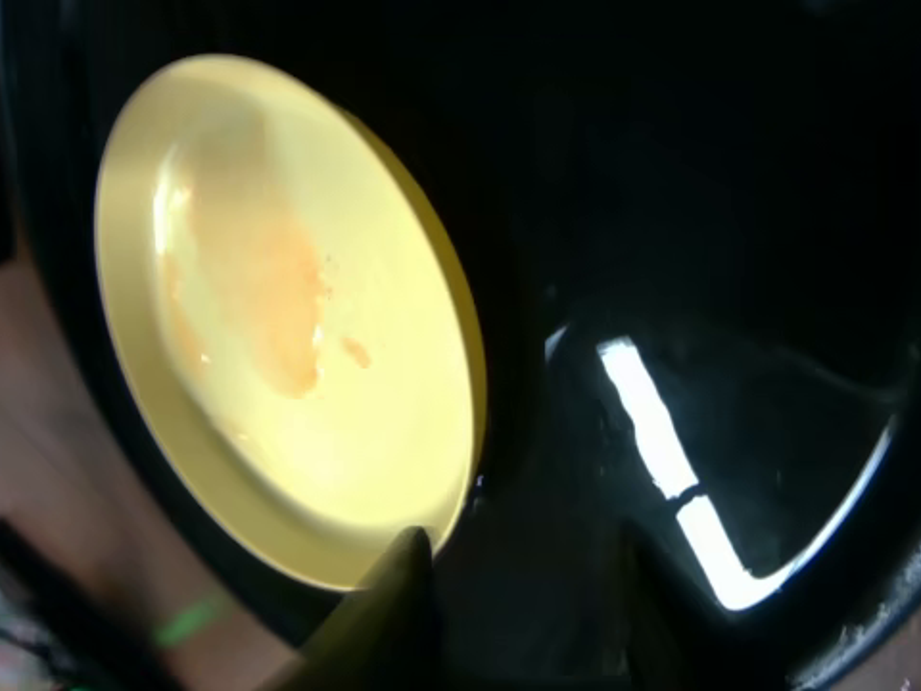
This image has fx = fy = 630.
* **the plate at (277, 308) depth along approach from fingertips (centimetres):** 14.0
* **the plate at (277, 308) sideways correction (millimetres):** left by 84
